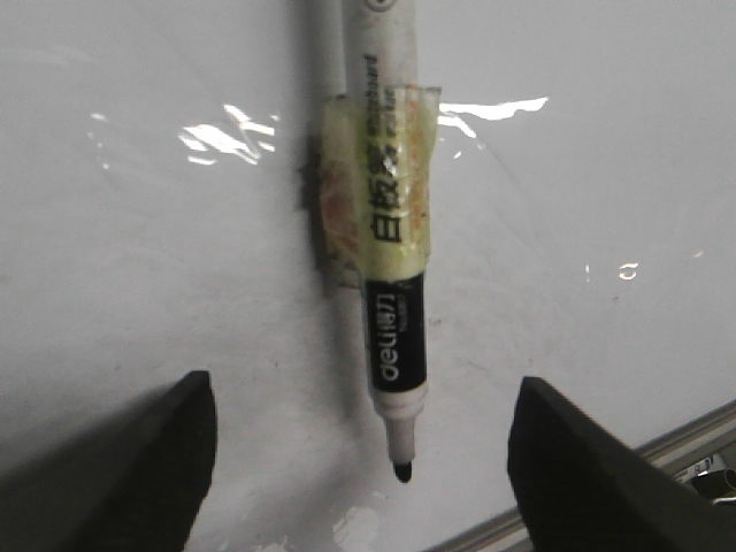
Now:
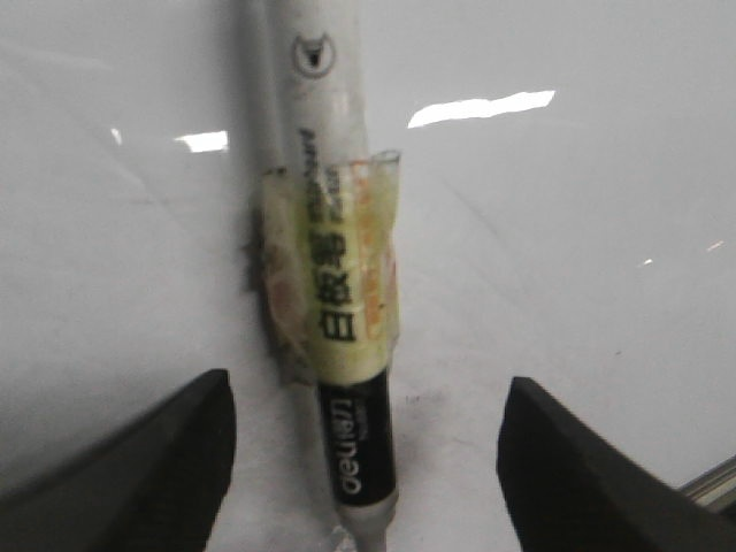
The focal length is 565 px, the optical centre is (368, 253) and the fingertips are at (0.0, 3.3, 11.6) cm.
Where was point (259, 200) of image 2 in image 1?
[318, 125]
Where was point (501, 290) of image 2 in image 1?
[515, 230]
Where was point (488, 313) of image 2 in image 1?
[503, 250]
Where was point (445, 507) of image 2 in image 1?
[459, 425]
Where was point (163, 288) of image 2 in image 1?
[232, 198]
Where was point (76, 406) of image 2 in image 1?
[155, 295]
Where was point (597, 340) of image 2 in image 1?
[595, 284]
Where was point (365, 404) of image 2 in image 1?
[406, 299]
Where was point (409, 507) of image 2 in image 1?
[428, 420]
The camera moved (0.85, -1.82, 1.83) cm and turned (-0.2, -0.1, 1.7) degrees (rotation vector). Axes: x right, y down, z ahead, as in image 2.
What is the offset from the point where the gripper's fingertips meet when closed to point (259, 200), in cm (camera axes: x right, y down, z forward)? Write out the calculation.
Same point in image 1: (318, 125)
Lens distortion: small
Corrected for the turn = (318, 125) rotated by (0.2, 0.1, -1.7) degrees = (315, 124)
Shift in y = 124 - 200 = -76 px
Pixels from centre = 124 - 253 = -129 px
Depth = (focal length × move down - pixels from centre × move ahead) / shift = (565 × (-1.82) - (-129) × 1.83) / (-76) = (-1028.3 - (-236.07)) / (-76) = -792.23 / (-76) = 10.4 cm
Right of the camera = (x - centre x) × depth / focal length = (259 - 368) × 10.4 / 565 = -2.0 cm
Down from the camera = (y - centre y) × depth / focal length = (200 - 253) × 10.4 / 565 = -1.0 cm
Offset = (right, down, depth) - fingertips = (-2.0, -1.0, 10.4) - (0.0, 3.3, 11.6) = (-2.0, -4.3, -1.2) cm
Between the fingers? no
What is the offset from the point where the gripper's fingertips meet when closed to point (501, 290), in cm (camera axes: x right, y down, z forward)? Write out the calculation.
Same point in image 1: (515, 230)
Lens distortion: small
Corrected for the turn = (515, 230) rotated by (0.2, 0.1, -1.7) degrees = (515, 224)
Shift in y = 224 - 290 = -66 px
Pixels from centre = 224 - 253 = -29 px
Depth = (focal length × move down - pixels from centre × move ahead) / shift = (565 × (-1.82) - (-29) × 1.83) / (-66) = (-1028.3 - (-53.07)) / (-66) = -975.23 / (-66) = 14.8 cm
Right of the camera = (x - centre x) × depth / focal length = (501 - 368) × 14.8 / 565 = 3.5 cm
Down from the camera = (y - centre y) × depth / focal length = (290 - 253) × 14.8 / 565 = 1.0 cm
Offset = (right, down, depth) - fingertips = (3.5, 1.0, 14.8) - (0.0, 3.3, 11.6) = (3.5, -2.3, 3.2) cm
Between the fingers? no
